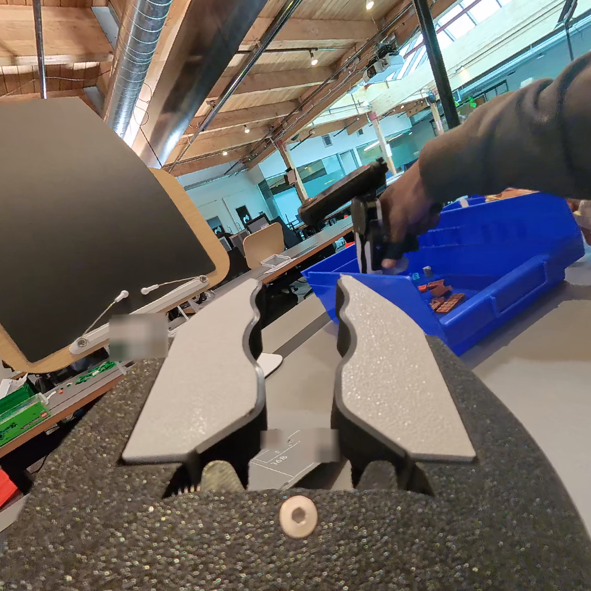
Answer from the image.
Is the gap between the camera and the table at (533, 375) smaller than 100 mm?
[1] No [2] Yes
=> 1
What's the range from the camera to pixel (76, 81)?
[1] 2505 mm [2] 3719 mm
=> 2
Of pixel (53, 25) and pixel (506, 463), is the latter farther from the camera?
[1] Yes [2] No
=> 2
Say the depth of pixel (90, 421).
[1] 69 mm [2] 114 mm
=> 1
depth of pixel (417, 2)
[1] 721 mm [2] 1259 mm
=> 2
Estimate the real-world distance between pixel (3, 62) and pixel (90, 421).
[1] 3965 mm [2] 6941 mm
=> 1
